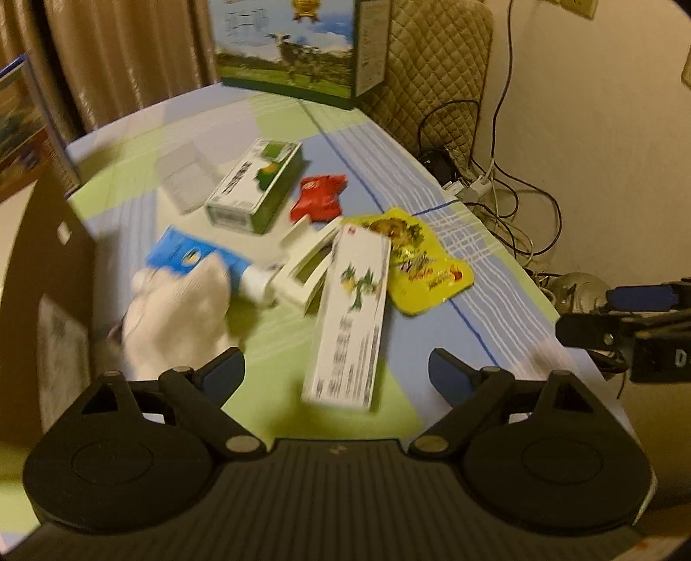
Q1. Camera distance of the white box at (350, 319) in millimeters?
A1. 202

Q2. what is distance of the point at (281, 308) to the camera
Measure in millimeters.
A2. 251

Q3. Looking at this photo, what's the depth of the point at (157, 209) in millimeters?
A3. 313

Q4. Range to the point at (480, 64) in millimeters?
A4. 618

Q5. Tell me which of the point at (321, 302) and the point at (130, 398) is more distant from the lens.
A5. point at (321, 302)

Q6. Between the point at (543, 360) and the point at (566, 230), which is at greater depth?
A6. point at (566, 230)

Q7. How far apart are the white box at (350, 319) and the point at (543, 360) in real space, point to point in millimeters?
A7. 168

